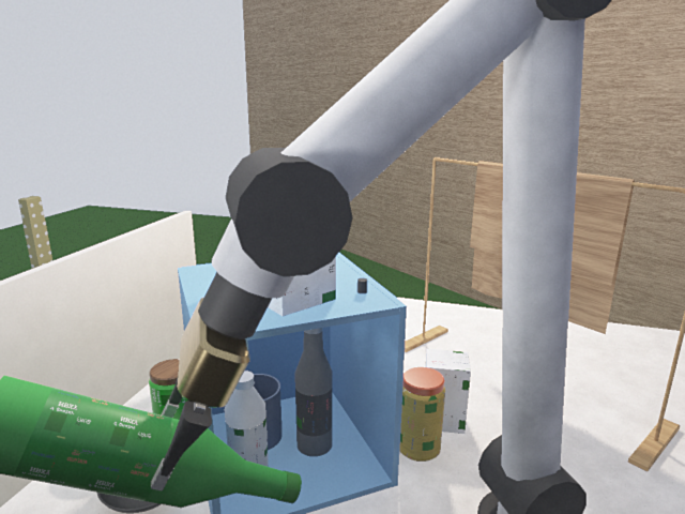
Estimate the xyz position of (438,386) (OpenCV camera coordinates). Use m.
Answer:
(0.150, 0.201, 0.781)

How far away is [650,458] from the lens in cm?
81.3

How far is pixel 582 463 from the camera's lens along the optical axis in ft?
2.688

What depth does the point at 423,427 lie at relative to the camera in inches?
31.18

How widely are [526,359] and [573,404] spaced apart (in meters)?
0.520

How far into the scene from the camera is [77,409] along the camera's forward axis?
1.433ft

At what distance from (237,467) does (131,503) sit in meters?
0.341

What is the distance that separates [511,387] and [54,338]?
3.297 feet

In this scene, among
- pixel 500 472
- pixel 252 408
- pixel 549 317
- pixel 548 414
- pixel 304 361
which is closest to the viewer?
pixel 549 317

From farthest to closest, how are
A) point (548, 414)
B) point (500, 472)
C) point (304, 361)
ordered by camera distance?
point (304, 361)
point (500, 472)
point (548, 414)

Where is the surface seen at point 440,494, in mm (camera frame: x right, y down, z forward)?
(148, 358, 754)

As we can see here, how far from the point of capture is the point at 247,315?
1.398 feet

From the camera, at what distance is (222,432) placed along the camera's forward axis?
0.872m

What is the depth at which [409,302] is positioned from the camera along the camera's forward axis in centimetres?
143.8

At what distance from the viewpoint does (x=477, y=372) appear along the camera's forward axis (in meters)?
1.083

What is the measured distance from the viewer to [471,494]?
0.755 m

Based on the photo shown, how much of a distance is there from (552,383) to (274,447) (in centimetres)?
48.0

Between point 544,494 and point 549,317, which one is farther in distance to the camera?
point 544,494

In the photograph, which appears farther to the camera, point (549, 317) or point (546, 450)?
point (546, 450)

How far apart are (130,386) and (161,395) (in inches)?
23.25

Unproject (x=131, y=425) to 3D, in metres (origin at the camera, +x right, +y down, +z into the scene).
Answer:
(-0.191, 0.152, 0.452)

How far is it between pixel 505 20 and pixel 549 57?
0.059m

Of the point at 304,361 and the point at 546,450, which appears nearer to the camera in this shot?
the point at 546,450
